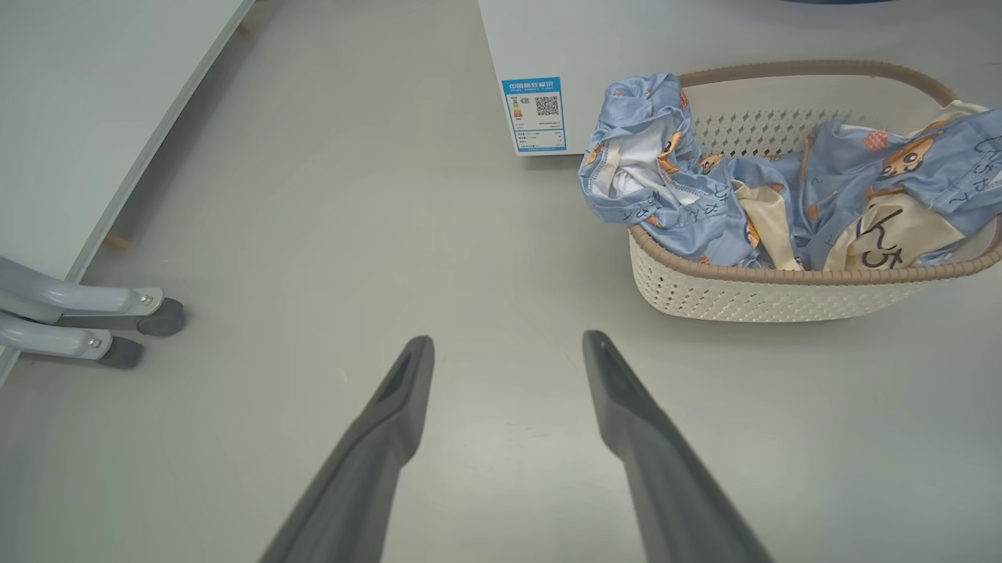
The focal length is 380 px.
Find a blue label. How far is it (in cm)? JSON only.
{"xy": [534, 112], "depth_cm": 46.4}
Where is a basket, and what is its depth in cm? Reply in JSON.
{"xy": [783, 275], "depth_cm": 27.4}
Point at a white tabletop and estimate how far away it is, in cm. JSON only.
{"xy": [93, 101], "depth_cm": 57.6}
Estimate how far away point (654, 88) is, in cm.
33.1
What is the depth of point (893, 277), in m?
0.255
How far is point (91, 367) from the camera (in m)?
0.571
